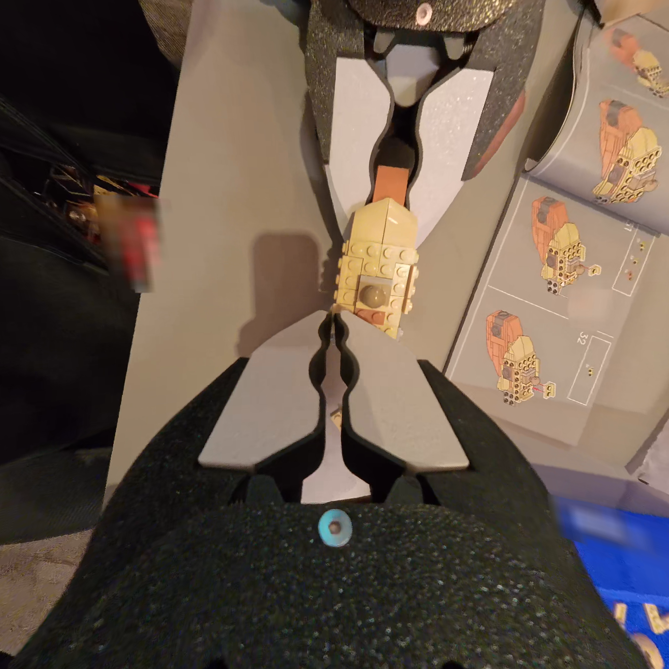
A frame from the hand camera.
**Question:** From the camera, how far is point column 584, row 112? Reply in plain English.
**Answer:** Point column 584, row 112 lies at roughly 18.3 centimetres from the camera.

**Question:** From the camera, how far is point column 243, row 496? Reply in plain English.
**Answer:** Point column 243, row 496 lies at roughly 6.0 centimetres from the camera.

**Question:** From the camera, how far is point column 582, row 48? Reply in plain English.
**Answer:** Point column 582, row 48 lies at roughly 20.5 centimetres from the camera.

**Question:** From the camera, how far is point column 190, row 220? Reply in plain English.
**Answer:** Point column 190, row 220 lies at roughly 20.6 centimetres from the camera.

